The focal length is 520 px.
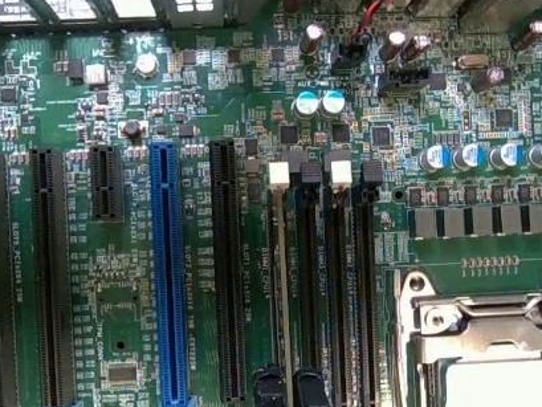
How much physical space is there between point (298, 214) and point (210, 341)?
0.182ft

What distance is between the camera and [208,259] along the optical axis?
18.5 centimetres

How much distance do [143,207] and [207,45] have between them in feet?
0.205

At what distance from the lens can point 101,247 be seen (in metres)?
0.182

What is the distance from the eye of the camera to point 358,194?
0.184 m

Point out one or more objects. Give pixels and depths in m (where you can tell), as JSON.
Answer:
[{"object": "CPU socket", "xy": [498, 382], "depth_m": 0.183}, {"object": "white latch", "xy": [280, 174], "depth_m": 0.170}, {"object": "ram", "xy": [286, 317]}]

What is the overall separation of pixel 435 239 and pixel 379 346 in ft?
0.144

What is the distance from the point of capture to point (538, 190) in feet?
0.644

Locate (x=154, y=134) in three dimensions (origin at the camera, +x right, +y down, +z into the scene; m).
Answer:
(-0.042, -0.024, 0.187)

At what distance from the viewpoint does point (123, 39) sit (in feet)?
0.618

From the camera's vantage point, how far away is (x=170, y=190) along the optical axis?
176 millimetres

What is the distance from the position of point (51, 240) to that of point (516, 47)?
18.0cm

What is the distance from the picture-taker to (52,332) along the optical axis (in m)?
0.170

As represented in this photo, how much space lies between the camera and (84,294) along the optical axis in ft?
0.592

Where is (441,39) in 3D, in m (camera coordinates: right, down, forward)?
(0.062, -0.060, 0.198)
